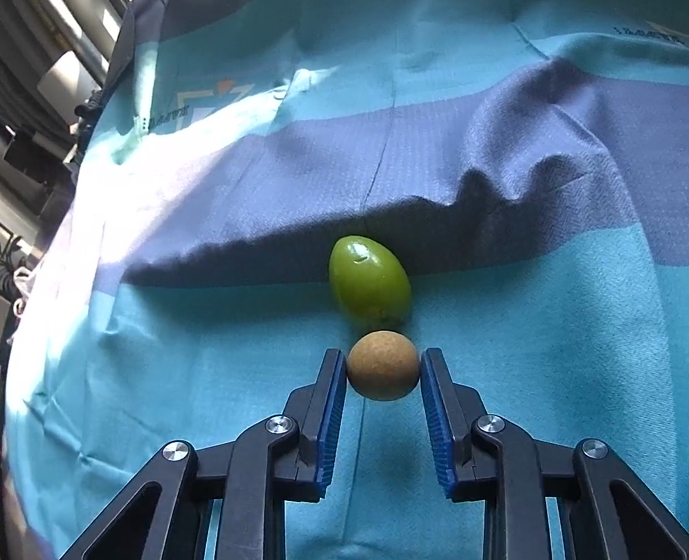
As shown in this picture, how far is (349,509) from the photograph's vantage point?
125mm

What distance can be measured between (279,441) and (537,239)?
12.4 cm

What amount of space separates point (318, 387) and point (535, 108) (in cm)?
19.1

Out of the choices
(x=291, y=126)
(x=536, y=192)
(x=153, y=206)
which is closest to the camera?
(x=536, y=192)

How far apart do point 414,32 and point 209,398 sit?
352 millimetres

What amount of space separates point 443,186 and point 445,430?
0.108 metres

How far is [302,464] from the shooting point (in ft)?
0.240

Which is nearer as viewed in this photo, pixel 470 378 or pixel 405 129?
pixel 470 378

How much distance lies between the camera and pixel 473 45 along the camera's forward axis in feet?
0.817

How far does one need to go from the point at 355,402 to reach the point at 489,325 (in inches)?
2.64

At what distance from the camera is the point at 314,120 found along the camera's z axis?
0.262 metres

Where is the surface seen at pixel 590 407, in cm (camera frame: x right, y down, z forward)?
(8.3, 4.5, 9.3)

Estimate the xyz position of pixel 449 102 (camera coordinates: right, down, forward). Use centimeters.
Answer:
(7.2, -12.7, 21.9)

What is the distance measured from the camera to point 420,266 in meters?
0.160

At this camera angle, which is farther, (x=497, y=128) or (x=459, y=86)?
(x=459, y=86)

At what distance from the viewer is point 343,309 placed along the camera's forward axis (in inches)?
6.15

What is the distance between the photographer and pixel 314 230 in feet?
0.556

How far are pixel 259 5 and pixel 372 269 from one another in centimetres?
41.6

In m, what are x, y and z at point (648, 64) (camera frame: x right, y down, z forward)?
(0.245, -0.180, 0.162)

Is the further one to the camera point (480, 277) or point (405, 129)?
point (405, 129)

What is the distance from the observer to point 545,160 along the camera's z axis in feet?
0.421

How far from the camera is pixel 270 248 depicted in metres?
0.180

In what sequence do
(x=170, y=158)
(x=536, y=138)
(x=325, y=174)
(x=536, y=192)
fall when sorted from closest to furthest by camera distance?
1. (x=536, y=192)
2. (x=536, y=138)
3. (x=325, y=174)
4. (x=170, y=158)
